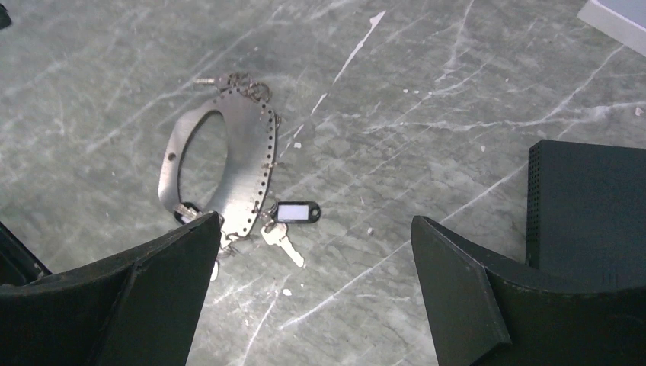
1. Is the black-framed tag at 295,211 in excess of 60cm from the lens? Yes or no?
No
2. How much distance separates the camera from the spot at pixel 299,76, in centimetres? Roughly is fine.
35cm
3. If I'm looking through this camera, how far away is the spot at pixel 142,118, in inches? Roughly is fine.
15in
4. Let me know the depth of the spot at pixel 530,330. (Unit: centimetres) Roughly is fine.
6cm
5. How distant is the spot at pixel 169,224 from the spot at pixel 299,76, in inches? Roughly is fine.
8in
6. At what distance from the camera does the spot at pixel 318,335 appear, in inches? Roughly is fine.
11in
